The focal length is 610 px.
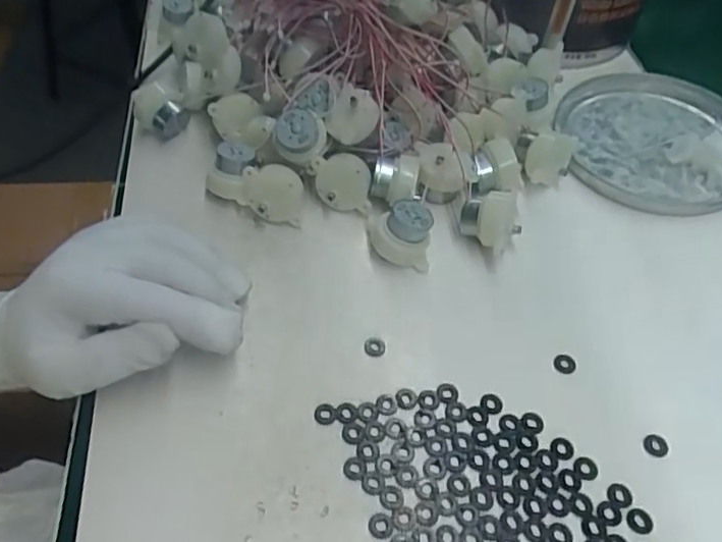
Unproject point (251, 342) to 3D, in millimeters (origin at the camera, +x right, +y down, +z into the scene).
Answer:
(-57, 37, 311)

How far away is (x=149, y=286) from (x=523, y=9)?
1.139 feet

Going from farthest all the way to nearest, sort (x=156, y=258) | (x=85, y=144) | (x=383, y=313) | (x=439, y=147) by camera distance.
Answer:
(x=85, y=144)
(x=439, y=147)
(x=383, y=313)
(x=156, y=258)

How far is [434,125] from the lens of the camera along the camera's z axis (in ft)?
1.276

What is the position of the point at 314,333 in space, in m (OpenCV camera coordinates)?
(-0.025, 0.033, 0.321)

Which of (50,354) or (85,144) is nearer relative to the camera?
(50,354)

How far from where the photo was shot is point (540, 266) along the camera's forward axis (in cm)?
35.7

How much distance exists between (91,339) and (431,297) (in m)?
0.177

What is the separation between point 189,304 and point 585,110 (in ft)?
1.041

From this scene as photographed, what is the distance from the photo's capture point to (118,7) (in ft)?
3.805

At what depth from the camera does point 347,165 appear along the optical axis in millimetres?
353

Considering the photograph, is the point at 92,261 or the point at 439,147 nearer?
the point at 92,261

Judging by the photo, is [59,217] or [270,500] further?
[59,217]

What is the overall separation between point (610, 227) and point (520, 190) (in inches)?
2.36

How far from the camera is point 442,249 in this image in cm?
35.4

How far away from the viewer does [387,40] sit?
14.07 inches

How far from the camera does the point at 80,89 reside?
1431 millimetres

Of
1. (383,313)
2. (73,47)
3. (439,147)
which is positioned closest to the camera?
(383,313)

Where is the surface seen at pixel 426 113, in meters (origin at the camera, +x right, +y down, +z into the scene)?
(0.041, -0.099, 0.383)

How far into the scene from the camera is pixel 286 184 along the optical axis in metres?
0.345

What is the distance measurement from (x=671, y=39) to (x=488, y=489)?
0.527 m

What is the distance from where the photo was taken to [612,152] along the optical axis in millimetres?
419

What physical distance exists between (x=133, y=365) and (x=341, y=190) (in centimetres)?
15.8
